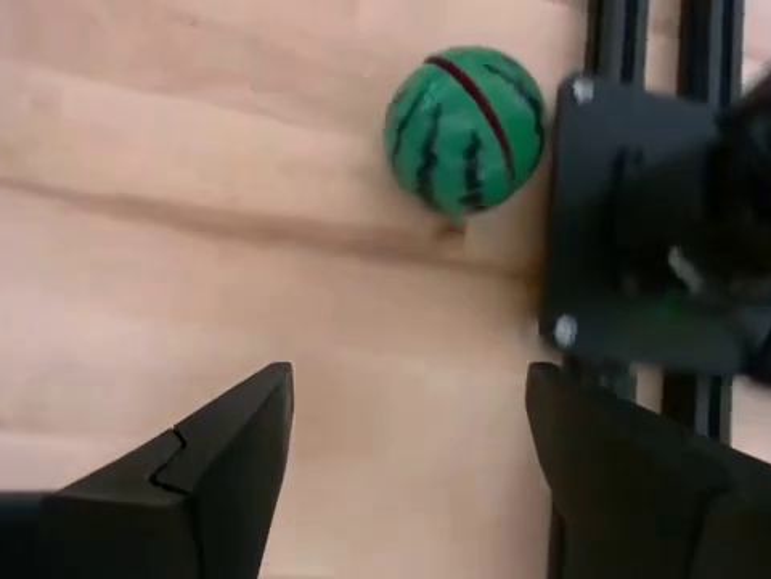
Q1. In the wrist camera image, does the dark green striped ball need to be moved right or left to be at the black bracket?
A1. right

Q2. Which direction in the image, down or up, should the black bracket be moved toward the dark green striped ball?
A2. up

